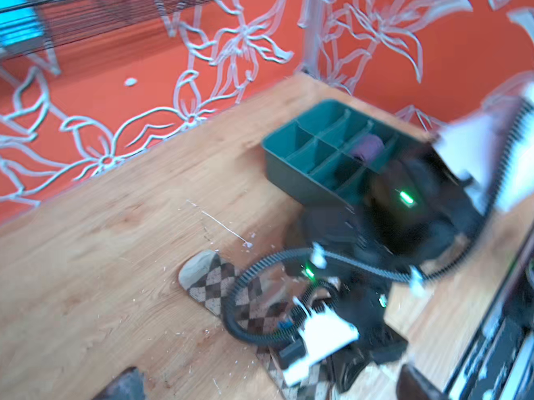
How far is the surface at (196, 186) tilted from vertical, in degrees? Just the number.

90

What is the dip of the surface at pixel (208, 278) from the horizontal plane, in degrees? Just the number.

9

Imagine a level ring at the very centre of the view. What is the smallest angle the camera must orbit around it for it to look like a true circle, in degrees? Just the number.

43

